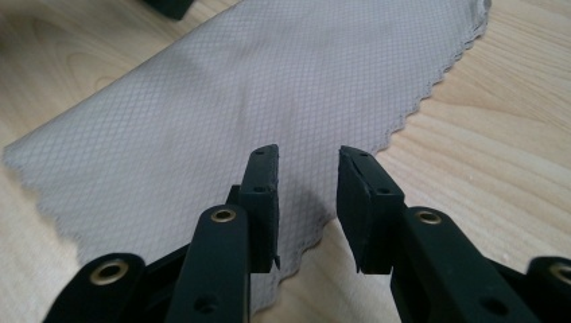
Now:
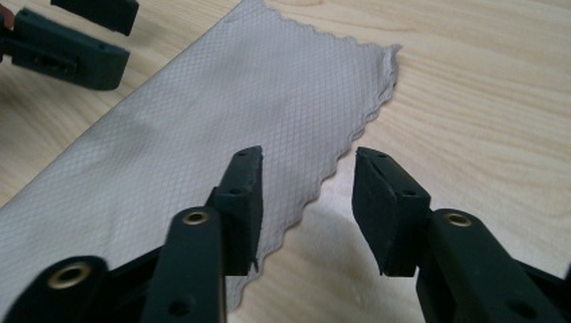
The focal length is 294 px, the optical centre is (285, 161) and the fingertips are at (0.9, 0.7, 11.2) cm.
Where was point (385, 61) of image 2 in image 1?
[479, 4]
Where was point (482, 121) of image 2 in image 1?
[562, 65]
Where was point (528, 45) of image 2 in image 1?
out of view
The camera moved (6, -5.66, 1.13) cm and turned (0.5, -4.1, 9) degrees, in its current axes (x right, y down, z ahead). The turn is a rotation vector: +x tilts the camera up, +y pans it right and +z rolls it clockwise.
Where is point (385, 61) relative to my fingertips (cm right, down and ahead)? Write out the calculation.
Match in image 1: (479, 4)
Lens distortion: small
Without the rotation = (479, 4) rotated by (-0.5, 4.1, -9) degrees = (481, -32)
Disparity in x = 481 − 385 = 96 px
Pixels from centre = 481 − 285 = 196 px
Depth = (focal length × move right − pixels from centre × move ahead) / disparity = (294 × 6 − 196 × 1.13) / 96 = (1764 − 221.48) / 96 = 1542.52 / 96 = 16.1 cm
Right of the camera = (x − centre x) × depth / focal length = (385 − 285) × 16.1 / 294 = 5.5 cm
Down from the camera = (y − centre y) × depth / focal length = (61 − 161) × 16.1 / 294 = -5.5 cm
From the fingertips = (right, down, depth) − fingertips = (5.5, -5.5, 16.1) − (0.9, 0.7, 11.2) = (4.6, -6.2, 4.9) cm
Between the fingers? no
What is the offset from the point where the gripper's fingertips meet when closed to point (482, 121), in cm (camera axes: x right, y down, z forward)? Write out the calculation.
Match in image 1: (562, 65)
Lens distortion: small
Without the rotation = (562, 65) rotated by (-0.5, 4.1, -9) degrees = (583, 14)
Disparity in y = 14 − 121 = -107 px
Pixels from centre = 14 − 161 = -147 px
Depth = (focal length × move down − pixels from centre × move ahead) / disparity = (294 × (-5.66) − (-147) × 1.13) / (-107) = (-1664.04 − (-166.11)) / (-107) = -1497.93 / (-107) = 14.0 cm
Right of the camera ≈ 9.6 cm
Down from the camera ≈ -1.9 cm
From the fingertips = (right, down, depth) − fingertips = (9.6, -1.9, 14.0) − (0.9, 0.7, 11.2) = (8.7, -2.6, 2.8) cm
Between the fingers? no
